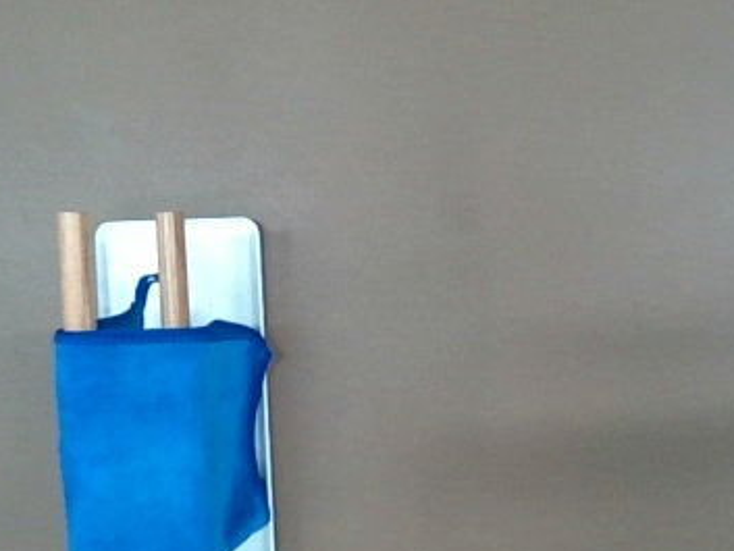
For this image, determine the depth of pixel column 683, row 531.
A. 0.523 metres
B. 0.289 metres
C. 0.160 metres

A.

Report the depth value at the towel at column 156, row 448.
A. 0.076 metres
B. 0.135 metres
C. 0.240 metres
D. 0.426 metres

D.

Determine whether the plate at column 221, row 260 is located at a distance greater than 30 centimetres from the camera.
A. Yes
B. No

A.

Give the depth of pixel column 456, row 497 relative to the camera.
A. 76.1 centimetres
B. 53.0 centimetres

B.

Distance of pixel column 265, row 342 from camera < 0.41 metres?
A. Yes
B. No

B.

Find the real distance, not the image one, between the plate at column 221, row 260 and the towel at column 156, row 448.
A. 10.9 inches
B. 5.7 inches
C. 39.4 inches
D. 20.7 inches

B.

